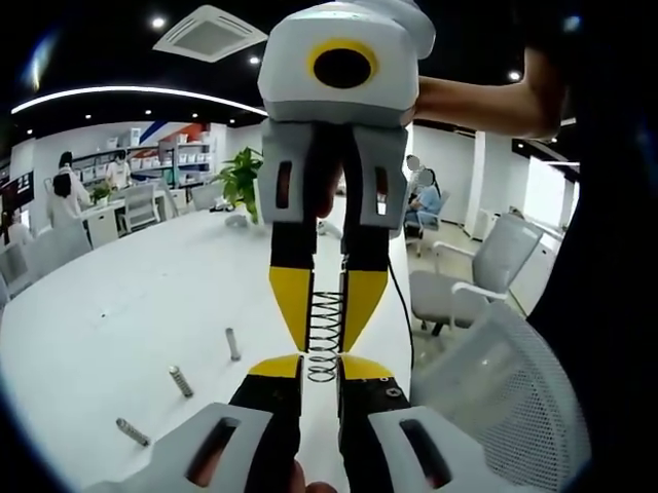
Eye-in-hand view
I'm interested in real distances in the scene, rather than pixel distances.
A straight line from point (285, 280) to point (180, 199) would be 336.9 cm long.
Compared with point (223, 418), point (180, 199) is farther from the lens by 256.9 cm.
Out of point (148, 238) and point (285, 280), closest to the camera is point (285, 280).
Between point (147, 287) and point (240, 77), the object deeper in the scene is point (240, 77).
